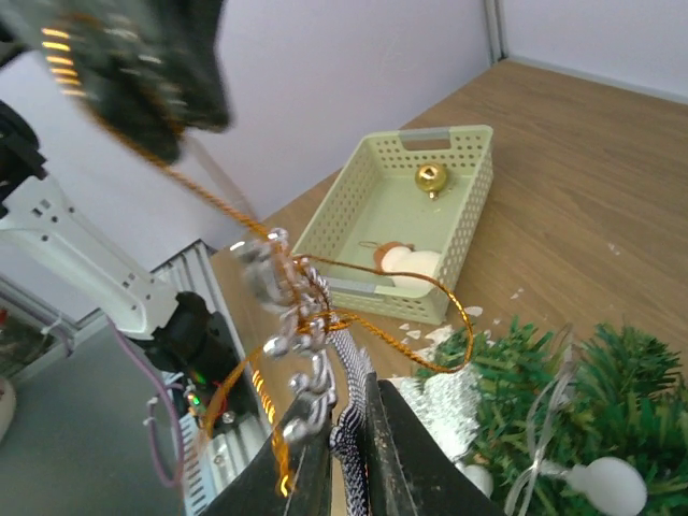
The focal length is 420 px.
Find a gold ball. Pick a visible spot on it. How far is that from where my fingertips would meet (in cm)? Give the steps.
Where the fingertips would meet: pixel (347, 404), depth ≈ 9.6 cm
Gold ball: pixel (431, 174), depth ≈ 63.6 cm
Ahead = object depth - fingertip depth = 63.6 - 9.6 = 54.0 cm
Right of the fingertips ≈ 12.9 cm
Down from the fingertips ≈ -16.1 cm
Total distance = sqrt(ahead^2 + right^2 + down^2) = sqrt(54.0^2 + 12.9^2 + (-16.1)^2) = 57.8 cm
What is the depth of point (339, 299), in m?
0.550
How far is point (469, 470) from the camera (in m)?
0.174
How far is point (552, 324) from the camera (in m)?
0.451
